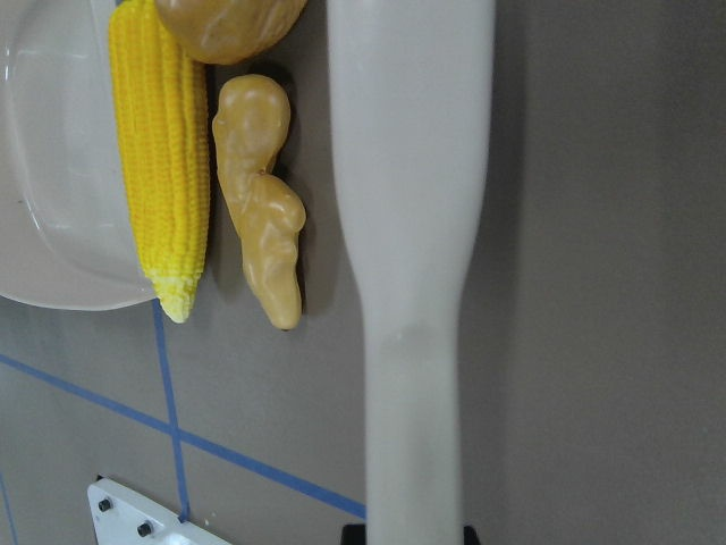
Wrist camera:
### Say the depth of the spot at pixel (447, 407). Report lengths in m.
around 0.126 m

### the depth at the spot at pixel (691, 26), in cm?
around 17.5 cm

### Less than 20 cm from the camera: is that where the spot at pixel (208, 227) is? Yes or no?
no

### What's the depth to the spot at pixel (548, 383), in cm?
around 23.1 cm

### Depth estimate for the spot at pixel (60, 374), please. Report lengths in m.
around 0.507 m

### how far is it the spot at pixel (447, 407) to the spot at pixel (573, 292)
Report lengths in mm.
around 115 mm

